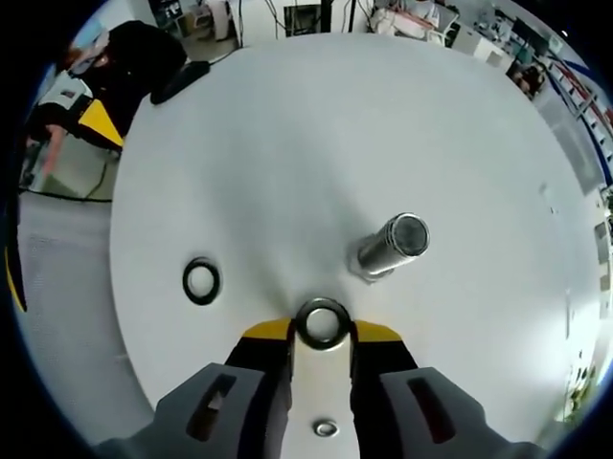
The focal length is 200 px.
The estimated depth of the upright bolt @ x=392, y=247 from the camera is 7.1 cm.
Of point x=412, y=131 and the large washer @ x=323, y=304, the lower depth value goes to the large washer @ x=323, y=304.
In camera coordinates, point x=300, y=359 has a depth of 11.6 cm.
